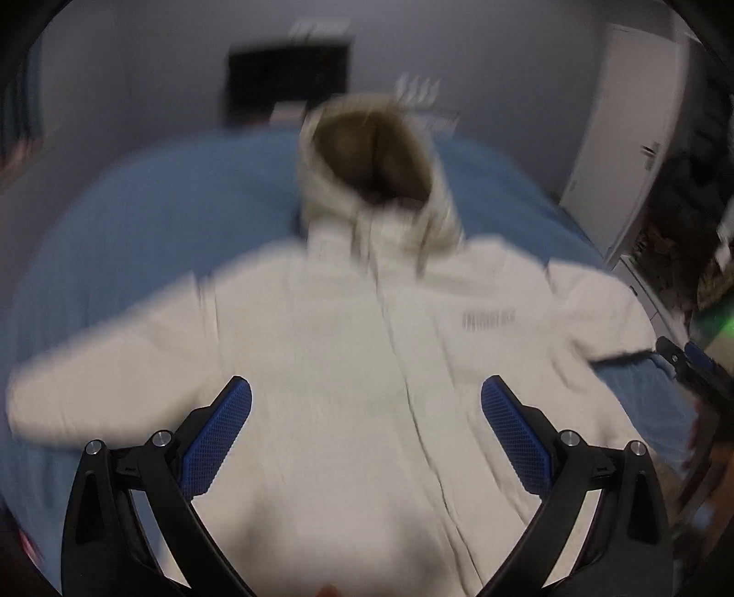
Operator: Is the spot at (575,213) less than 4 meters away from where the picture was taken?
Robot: yes
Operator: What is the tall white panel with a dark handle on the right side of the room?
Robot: It is a white door.
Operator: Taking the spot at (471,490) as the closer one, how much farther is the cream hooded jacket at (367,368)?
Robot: By about 0.100 meters.
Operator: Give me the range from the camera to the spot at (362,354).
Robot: I'd say 0.340 meters.
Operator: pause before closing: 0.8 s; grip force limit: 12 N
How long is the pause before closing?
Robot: 0.8 s
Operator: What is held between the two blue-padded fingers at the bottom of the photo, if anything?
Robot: Nothing, they are open
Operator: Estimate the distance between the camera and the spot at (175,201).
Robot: I'd estimate 0.539 meters.
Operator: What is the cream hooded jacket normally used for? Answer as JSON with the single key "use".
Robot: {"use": "wearing over other clothes to keep warm"}
